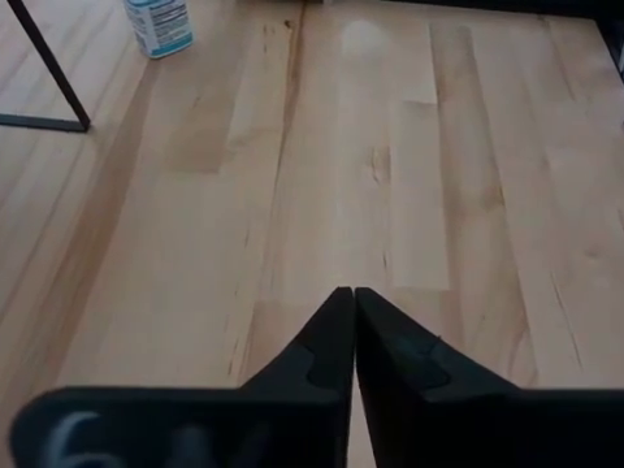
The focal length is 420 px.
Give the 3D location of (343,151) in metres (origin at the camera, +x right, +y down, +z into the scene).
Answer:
(0.027, -0.069, 0.355)

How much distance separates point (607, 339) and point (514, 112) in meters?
0.216

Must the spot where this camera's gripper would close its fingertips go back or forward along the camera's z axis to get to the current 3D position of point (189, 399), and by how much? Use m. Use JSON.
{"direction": "back", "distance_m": 0.075}

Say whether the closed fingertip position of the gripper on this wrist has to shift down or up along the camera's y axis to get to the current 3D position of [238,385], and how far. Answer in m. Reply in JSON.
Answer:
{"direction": "down", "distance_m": 0.071}

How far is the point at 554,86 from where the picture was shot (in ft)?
1.342

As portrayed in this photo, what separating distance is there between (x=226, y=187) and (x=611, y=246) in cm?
29.9

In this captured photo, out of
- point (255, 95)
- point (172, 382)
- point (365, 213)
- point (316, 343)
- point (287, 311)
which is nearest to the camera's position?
point (316, 343)

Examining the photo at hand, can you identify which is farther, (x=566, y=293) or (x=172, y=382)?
(x=566, y=293)

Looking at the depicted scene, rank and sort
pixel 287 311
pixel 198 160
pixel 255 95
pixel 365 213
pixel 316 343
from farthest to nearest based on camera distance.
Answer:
pixel 255 95 → pixel 198 160 → pixel 365 213 → pixel 287 311 → pixel 316 343

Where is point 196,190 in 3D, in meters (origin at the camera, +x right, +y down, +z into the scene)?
(-0.089, -0.034, 0.329)

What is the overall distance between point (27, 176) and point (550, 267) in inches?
15.89

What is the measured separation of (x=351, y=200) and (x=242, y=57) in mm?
197

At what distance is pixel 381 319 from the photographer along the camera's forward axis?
0.278ft

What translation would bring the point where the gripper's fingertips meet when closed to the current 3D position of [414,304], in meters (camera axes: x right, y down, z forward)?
(0.057, 0.028, 0.175)

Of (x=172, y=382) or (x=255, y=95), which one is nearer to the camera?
(x=172, y=382)

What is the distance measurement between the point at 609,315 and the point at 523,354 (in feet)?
0.242

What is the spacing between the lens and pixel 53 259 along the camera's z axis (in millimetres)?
294

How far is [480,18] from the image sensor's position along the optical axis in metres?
0.464

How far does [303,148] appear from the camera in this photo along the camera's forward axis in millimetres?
354

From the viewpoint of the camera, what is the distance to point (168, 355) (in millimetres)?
262

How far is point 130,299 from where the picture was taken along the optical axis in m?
0.280

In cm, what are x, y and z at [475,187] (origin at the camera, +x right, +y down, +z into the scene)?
(13.3, -3.8, 33.9)

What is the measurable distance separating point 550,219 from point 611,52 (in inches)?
9.93

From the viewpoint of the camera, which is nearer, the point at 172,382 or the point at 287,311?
the point at 172,382

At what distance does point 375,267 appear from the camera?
0.298 meters

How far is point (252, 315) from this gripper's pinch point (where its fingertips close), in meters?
0.179

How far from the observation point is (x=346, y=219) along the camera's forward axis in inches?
12.56
